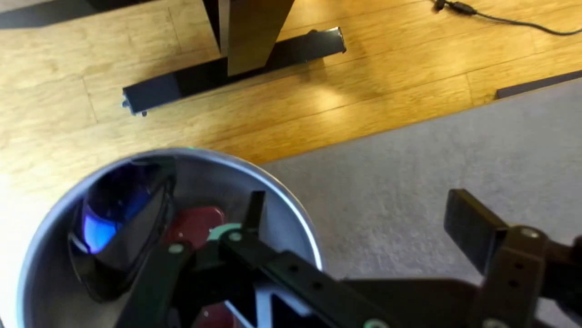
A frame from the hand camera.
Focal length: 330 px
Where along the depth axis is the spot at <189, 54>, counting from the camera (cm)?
88.8 centimetres
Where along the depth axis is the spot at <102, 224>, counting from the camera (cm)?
21.1 centimetres
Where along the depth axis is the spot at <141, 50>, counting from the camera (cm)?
86.7 centimetres
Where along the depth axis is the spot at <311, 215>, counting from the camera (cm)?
31.8 centimetres
